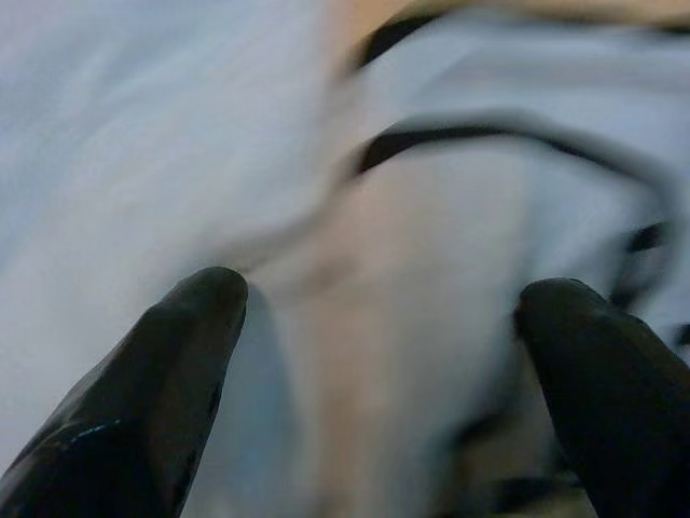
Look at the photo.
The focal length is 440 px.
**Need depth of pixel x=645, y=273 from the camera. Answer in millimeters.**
102 millimeters

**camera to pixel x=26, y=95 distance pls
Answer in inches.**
5.3 inches

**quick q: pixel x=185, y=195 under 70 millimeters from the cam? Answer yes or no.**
No

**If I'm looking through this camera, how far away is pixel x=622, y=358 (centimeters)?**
6.7 centimeters

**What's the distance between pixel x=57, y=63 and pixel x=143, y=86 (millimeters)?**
38 millimeters

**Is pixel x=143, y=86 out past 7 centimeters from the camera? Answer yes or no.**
Yes

